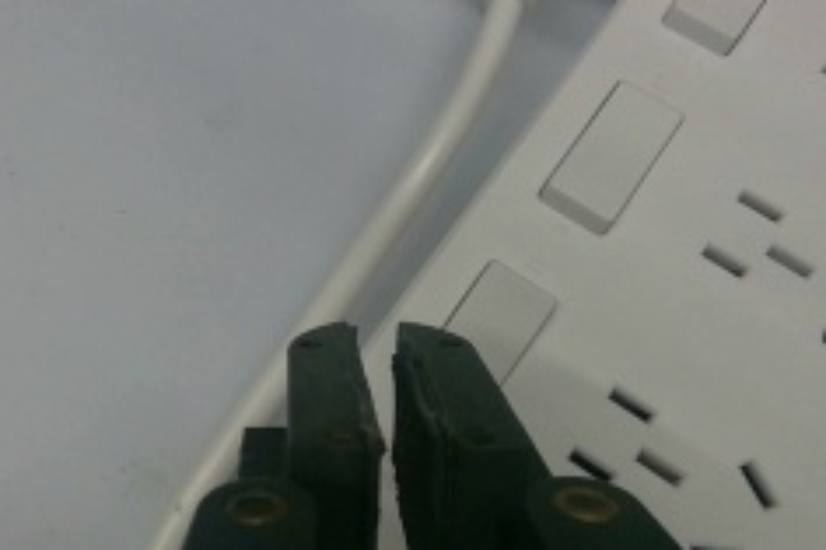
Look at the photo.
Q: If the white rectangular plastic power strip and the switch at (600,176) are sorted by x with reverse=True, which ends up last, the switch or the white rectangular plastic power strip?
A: The switch.
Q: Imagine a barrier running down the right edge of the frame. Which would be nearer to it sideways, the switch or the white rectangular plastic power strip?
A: The white rectangular plastic power strip.
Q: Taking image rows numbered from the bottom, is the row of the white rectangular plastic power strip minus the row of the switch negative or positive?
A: Negative.
